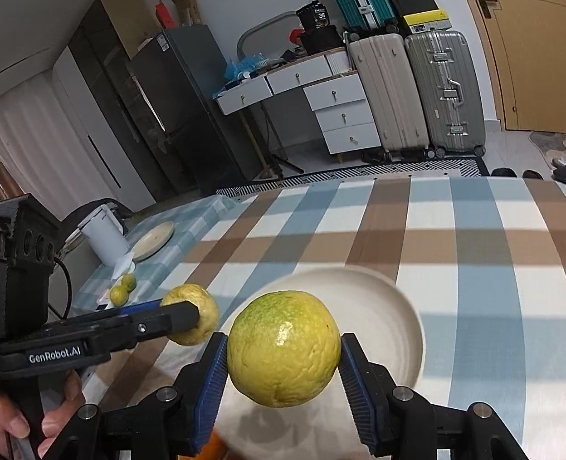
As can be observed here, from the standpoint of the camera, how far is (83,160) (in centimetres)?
265.3

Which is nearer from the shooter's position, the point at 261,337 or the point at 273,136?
the point at 261,337

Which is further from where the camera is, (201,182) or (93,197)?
(93,197)

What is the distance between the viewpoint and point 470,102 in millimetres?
1132

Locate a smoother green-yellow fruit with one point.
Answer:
[284, 348]

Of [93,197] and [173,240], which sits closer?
[173,240]

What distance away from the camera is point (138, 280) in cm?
73.6

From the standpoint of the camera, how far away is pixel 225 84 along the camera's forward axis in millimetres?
1967

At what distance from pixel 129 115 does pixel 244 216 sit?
2.47 m

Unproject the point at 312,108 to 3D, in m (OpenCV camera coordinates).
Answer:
(0.179, -0.755, 1.602)

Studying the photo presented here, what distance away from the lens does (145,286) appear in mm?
692

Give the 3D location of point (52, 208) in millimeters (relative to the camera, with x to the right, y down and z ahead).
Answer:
(-2546, -360, 2311)

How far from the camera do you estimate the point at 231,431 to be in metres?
0.17

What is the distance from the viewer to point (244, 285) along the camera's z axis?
36.3 cm

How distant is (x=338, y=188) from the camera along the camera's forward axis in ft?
1.62

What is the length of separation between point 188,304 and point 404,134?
1.61 m

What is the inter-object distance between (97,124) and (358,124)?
2.70 metres

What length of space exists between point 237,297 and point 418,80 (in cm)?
148.2
